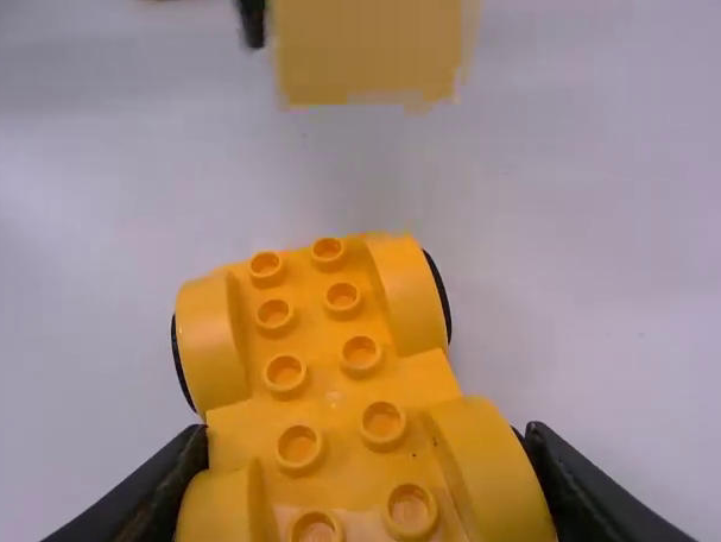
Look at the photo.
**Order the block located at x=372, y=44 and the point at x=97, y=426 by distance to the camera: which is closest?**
The block located at x=372, y=44

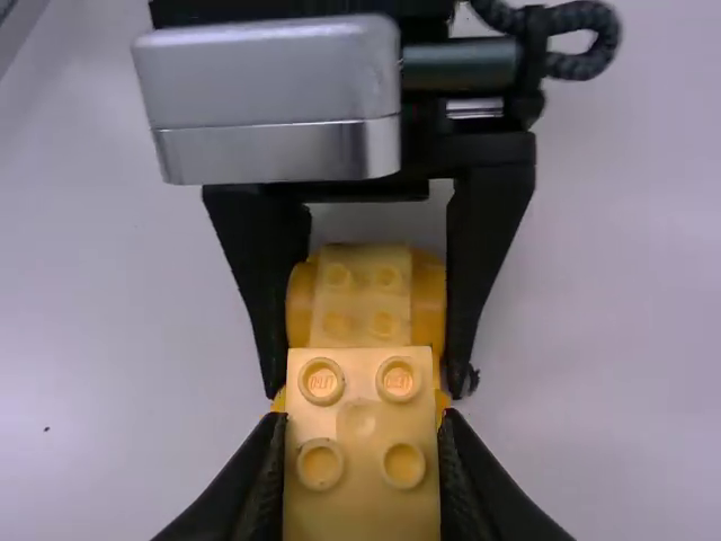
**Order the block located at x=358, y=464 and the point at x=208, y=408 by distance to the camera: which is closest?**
The block located at x=358, y=464

